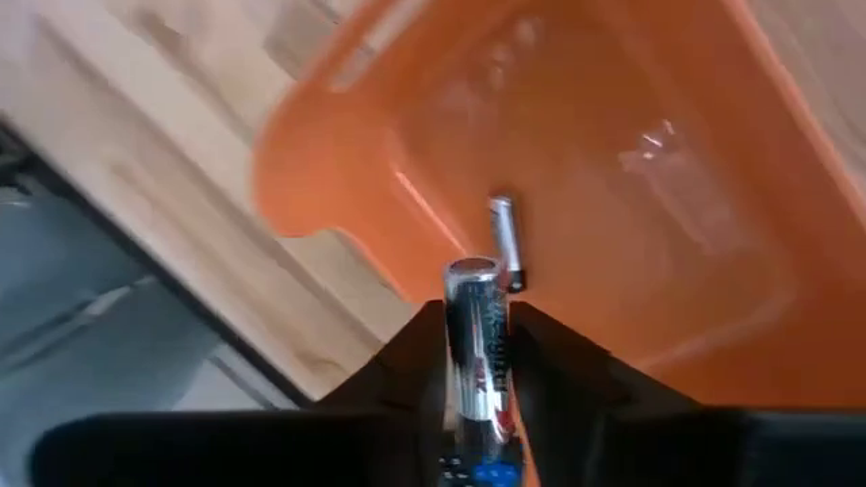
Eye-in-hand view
Operator: How far laterally do the gripper fingers have to travel to be aligned with the silvery battery at (476,332)? Answer in a sentence.
Robot: The side-to-side move that centers the gripper on the silvery battery at (476,332) is 3 millimeters left.
